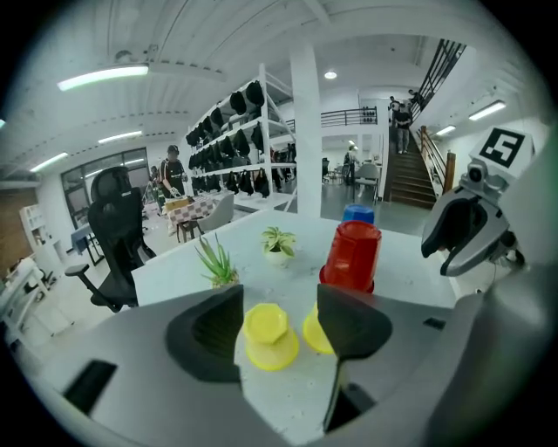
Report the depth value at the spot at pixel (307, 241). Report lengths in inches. 15.7 inches
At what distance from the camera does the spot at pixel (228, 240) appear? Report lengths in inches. 16.9 inches
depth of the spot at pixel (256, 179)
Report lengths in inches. 46.7 inches
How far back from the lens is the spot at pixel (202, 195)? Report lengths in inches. 87.2 inches
